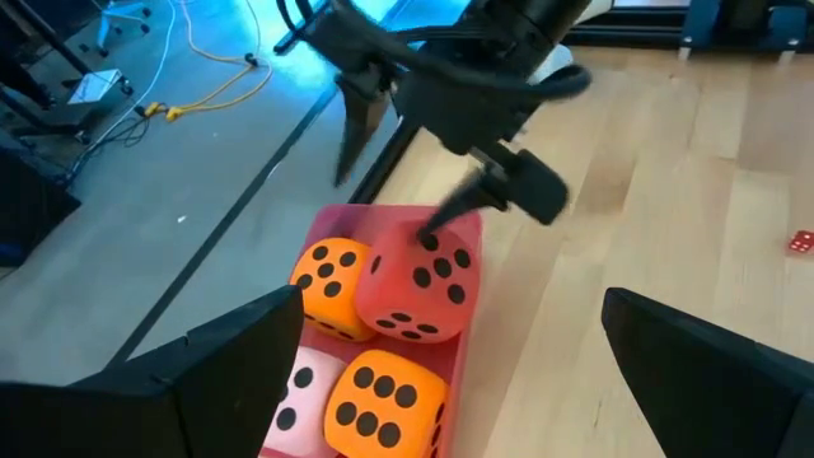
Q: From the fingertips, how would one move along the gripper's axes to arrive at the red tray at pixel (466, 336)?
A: right by 4.1 cm, then down by 16.6 cm, then forward by 23.2 cm
